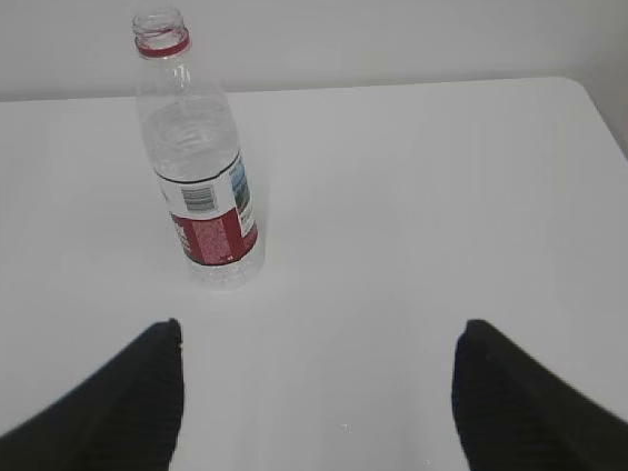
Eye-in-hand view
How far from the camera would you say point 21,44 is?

64 centimetres

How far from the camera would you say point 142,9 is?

61 centimetres

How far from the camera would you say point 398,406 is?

38 centimetres

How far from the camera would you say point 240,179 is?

39 centimetres

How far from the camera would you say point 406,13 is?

60 centimetres

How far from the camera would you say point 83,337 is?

43 centimetres

